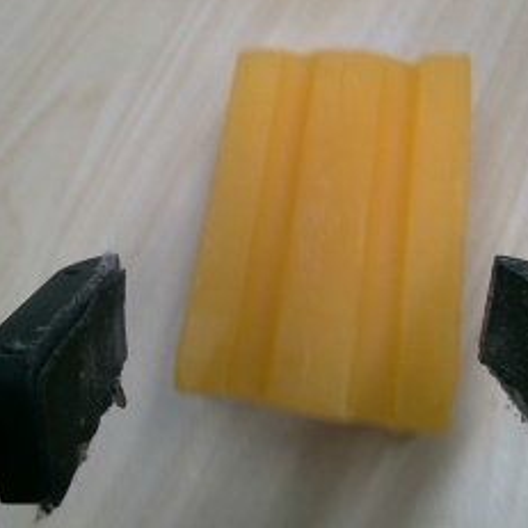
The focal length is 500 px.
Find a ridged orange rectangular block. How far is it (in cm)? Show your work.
Position in the image: (337, 234)
Edges: (315, 417), (332, 52)
Span in pixels = sqrt((332 - 315)^2 + (417 - 52)^2) = 365 px
True span: about 10.2 cm
Distance = focal length * true span / span in pixels = 500 * 10.2 / 365 = 14.0 cm
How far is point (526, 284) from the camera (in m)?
0.084
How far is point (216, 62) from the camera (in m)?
0.194
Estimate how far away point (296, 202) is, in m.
0.135
